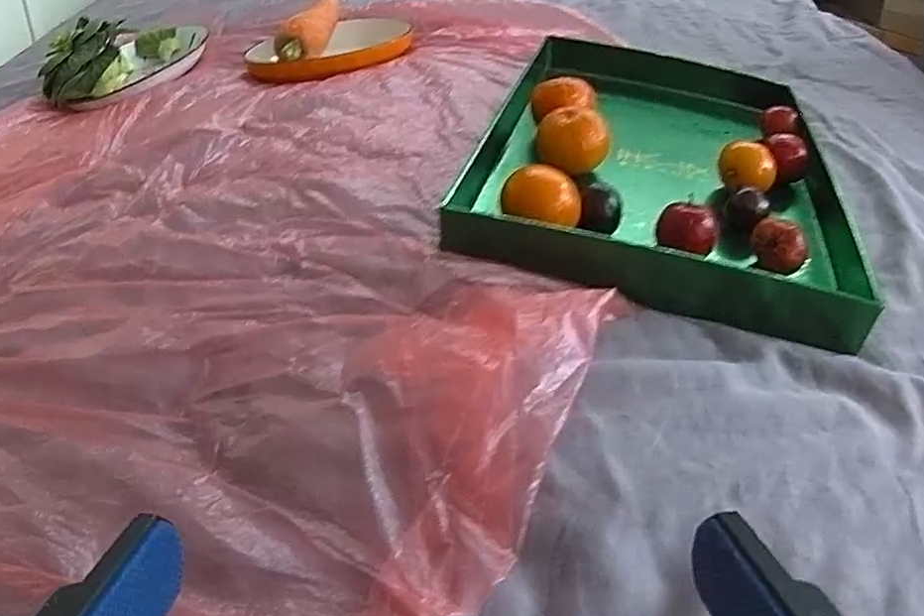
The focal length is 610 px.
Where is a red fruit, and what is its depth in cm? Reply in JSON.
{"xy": [683, 227], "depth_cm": 28.2}
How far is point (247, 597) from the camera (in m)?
0.18
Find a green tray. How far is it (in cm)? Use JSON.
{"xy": [672, 115], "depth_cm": 42.9}
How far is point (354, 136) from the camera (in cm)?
38.7
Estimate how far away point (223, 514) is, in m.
0.20
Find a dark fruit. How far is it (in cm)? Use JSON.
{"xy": [777, 241], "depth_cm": 27.4}
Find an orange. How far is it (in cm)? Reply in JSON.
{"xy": [534, 191], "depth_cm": 29.0}
